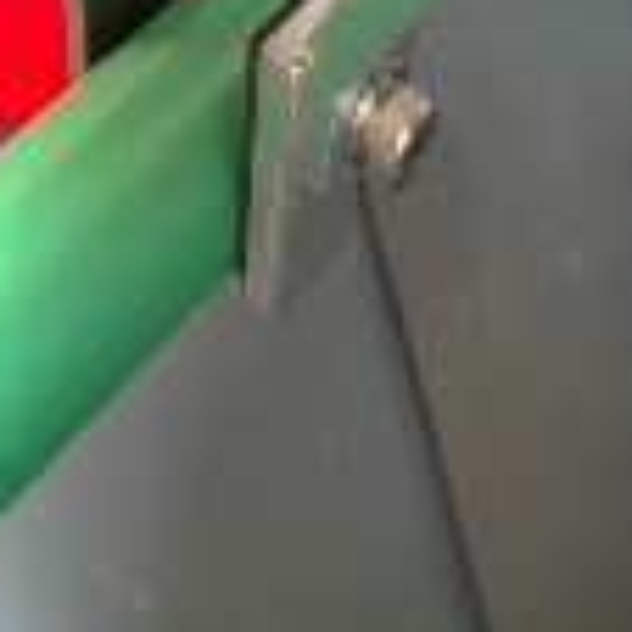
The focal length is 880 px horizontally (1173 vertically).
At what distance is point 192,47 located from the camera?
141mm

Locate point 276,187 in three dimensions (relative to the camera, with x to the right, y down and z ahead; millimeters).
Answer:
(-6, -14, 131)

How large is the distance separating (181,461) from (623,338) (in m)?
0.118

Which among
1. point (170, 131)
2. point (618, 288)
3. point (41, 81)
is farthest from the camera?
point (41, 81)

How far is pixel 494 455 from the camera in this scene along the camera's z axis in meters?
0.245

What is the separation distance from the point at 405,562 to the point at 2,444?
0.149 meters

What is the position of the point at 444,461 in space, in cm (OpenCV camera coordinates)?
(3.5, 3.1, 25.4)

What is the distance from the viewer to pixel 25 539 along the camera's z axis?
232mm

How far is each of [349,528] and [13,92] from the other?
0.515 feet

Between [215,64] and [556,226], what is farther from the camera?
[556,226]

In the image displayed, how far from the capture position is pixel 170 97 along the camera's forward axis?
136 millimetres

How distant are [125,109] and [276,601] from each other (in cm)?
13.3

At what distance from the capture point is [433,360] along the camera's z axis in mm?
265

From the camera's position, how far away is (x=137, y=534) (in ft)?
0.781

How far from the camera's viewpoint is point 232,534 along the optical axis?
24.3 centimetres

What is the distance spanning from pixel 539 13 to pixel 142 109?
16.6cm

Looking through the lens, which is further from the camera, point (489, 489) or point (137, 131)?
point (489, 489)

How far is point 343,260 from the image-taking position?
0.293 meters

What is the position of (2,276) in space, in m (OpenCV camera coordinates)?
(-0.044, -0.004, 0.119)

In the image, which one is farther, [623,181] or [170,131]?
[623,181]

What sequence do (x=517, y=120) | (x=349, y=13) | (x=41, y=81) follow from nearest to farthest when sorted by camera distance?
1. (x=349, y=13)
2. (x=517, y=120)
3. (x=41, y=81)

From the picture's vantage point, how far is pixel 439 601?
24.4 centimetres

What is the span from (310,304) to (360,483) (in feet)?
0.161
